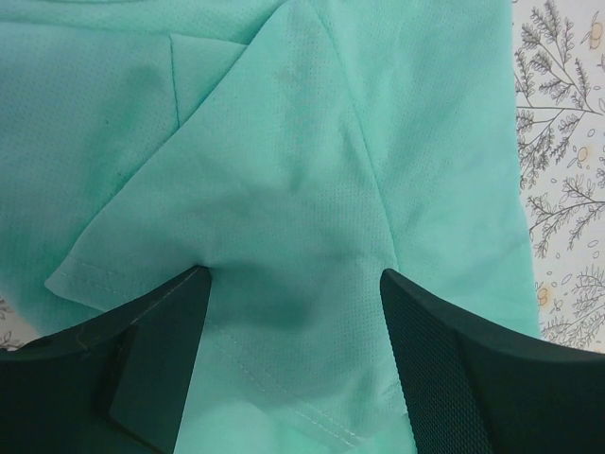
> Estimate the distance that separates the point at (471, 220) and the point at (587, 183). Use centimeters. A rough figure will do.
approximately 10 cm
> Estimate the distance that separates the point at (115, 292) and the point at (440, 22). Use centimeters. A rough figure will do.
approximately 18 cm
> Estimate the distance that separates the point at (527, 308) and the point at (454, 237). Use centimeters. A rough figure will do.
approximately 10 cm
